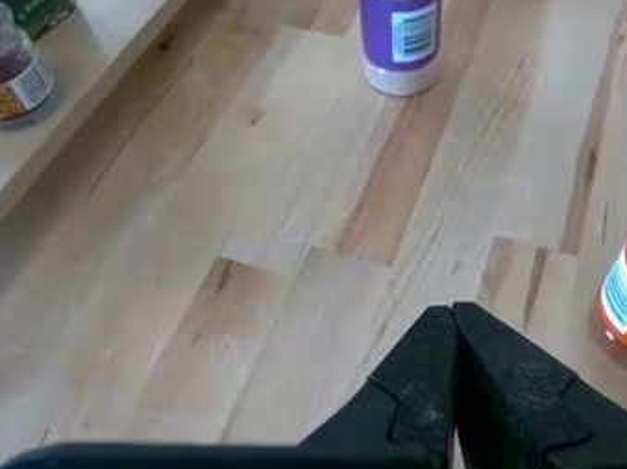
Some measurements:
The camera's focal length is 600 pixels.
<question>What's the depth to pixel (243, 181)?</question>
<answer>Maybe 13.5 inches.</answer>
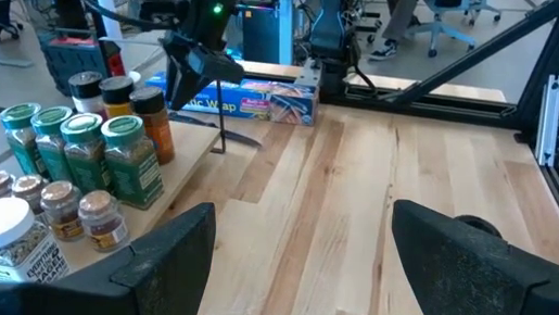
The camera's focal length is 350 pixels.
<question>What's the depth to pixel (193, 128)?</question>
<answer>Maybe 22.9 inches.</answer>
